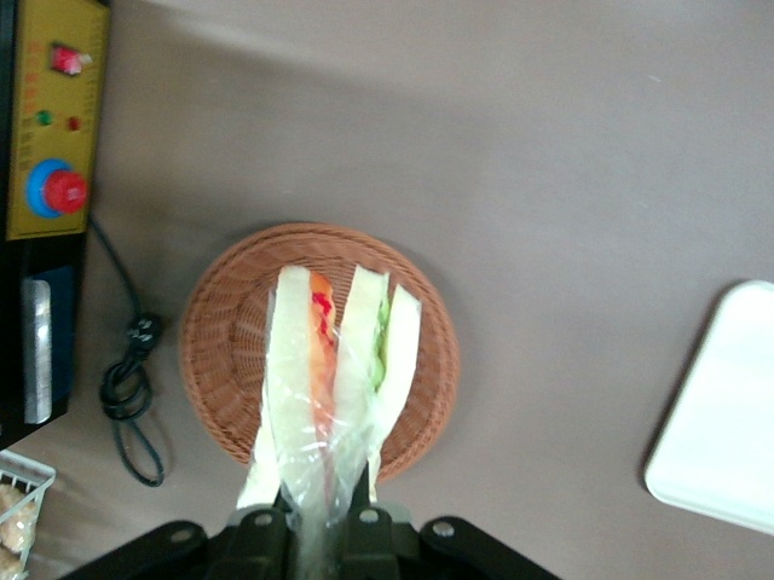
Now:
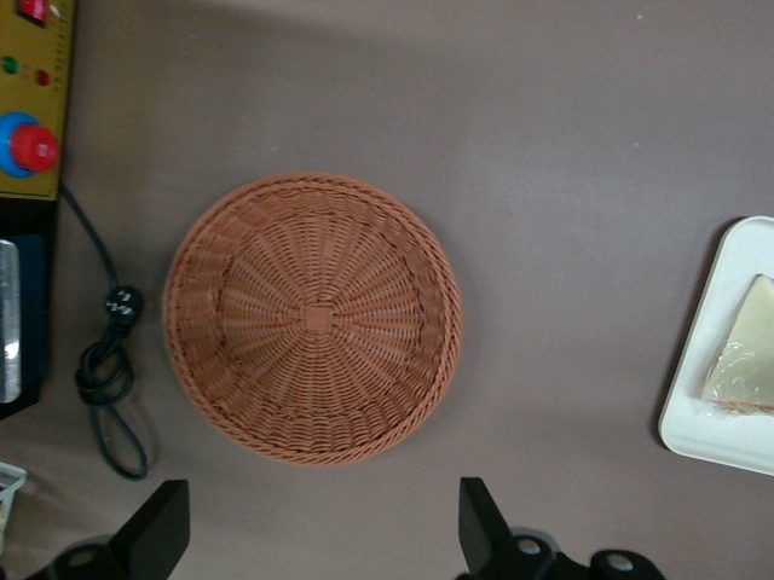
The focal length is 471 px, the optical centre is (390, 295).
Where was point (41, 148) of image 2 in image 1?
[71, 192]
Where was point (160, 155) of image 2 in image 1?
[180, 192]
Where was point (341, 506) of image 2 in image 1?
hidden
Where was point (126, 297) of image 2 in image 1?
[146, 325]
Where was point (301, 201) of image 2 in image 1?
[311, 247]
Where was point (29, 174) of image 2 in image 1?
[61, 215]
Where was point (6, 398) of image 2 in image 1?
[38, 419]
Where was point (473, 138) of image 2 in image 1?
[480, 190]
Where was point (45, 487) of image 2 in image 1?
[72, 486]
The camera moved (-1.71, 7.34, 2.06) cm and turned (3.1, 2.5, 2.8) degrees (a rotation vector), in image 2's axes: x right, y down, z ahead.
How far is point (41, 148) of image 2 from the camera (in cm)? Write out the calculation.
In image 1: (71, 192)
Lens distortion: small
Without the rotation = (71, 192) rotated by (-3.1, -2.5, -2.8) degrees = (39, 232)
Disparity in y = 232 - 148 = 84 px
Pixels from centre = 232 - 295 = -63 px
Depth = (focal length * move down - pixels from centre * move ahead) / disparity = (471 * 7.34 - (-63) * 2.06) / 84 = (3457.14 - (-129.78)) / 84 = 3586.92 / 84 = 42.7 cm
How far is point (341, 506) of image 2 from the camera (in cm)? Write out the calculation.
In image 1: hidden, so can't triangulate
Estimated depth: about 54.2 cm
